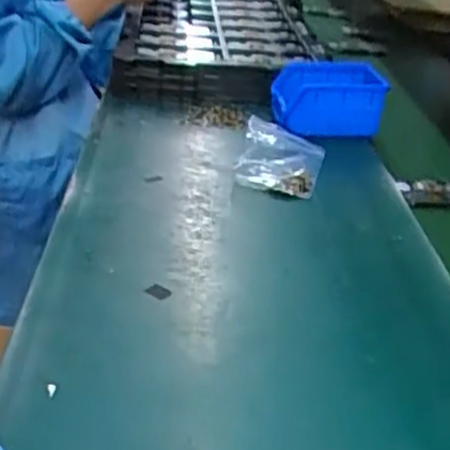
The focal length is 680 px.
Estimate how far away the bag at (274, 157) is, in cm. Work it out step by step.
Endpoints: (240, 154), (318, 176)
Real span: about 9.1 cm
Span in the image = sqrt((318 - 240)^2 + (176 - 154)^2) = 81 px
Distance = focal length * real span / span in the image = 680 * 9.1 / 81 = 76.4 cm
